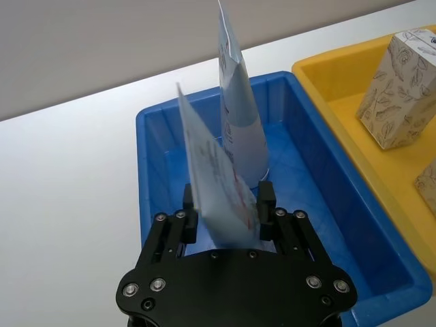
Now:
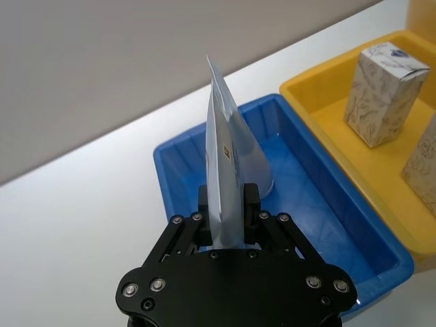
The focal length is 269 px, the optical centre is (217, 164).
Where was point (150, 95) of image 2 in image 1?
[146, 57]
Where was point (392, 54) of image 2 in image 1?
[432, 41]
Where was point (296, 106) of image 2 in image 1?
[309, 88]
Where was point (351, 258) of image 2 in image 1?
[346, 269]
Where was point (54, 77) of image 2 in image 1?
[35, 11]
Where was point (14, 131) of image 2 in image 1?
out of view
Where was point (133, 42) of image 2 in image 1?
out of view
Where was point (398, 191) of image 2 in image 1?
[409, 202]
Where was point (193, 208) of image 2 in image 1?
[173, 188]
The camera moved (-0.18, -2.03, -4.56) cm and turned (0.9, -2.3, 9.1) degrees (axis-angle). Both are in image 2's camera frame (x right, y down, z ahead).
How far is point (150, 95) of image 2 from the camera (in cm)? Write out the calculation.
In image 1: (146, 57)
Lens distortion: small
Corrected for the turn = (146, 57) rotated by (-0.9, 2.3, -9.1) degrees = (142, 74)
Shift in y = 74 - 95 = -21 px
Pixels from centre = 74 - 164 = -90 px
Depth = (focal length · move down - pixels from centre · move ahead) / shift = (269 · (-2.03) - (-90) · (-4.56)) / (-21) = (-546.07 - 410.4) / (-21) = -956.47 / (-21) = 45.5 cm
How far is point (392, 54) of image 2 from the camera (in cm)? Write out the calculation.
In image 1: (432, 41)
Lens distortion: small
Corrected for the turn = (432, 41) rotated by (-0.9, 2.3, -9.1) degrees = (426, 8)
Shift in y = 8 - 54 = -46 px
Pixels from centre = 8 - 164 = -156 px
Depth = (focal length · move down - pixels from centre · move ahead) / shift = (269 · (-2.03) - (-156) · (-4.56)) / (-46) = (-546.07 - 711.36) / (-46) = -1257.43 / (-46) = 27.3 cm
